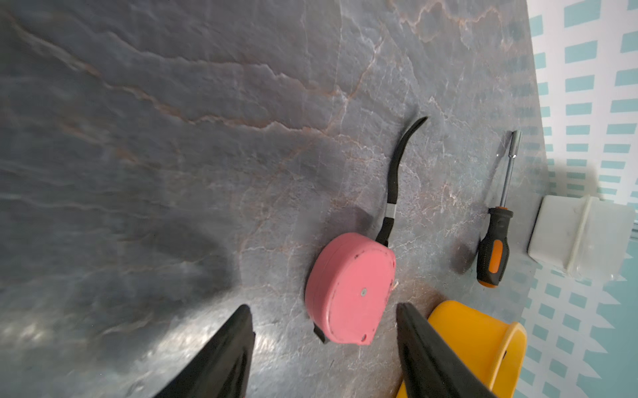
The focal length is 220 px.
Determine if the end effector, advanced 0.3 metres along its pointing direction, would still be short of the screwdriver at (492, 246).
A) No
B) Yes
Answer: A) No
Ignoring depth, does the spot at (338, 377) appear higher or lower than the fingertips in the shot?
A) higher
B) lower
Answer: B) lower
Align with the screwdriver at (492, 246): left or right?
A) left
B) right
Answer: B) right
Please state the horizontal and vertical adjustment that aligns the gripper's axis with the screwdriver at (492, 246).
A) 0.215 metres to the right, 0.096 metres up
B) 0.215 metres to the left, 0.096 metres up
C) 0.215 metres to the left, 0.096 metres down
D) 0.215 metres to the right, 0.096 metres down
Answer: D) 0.215 metres to the right, 0.096 metres down
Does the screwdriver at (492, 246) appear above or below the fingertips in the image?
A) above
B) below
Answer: A) above
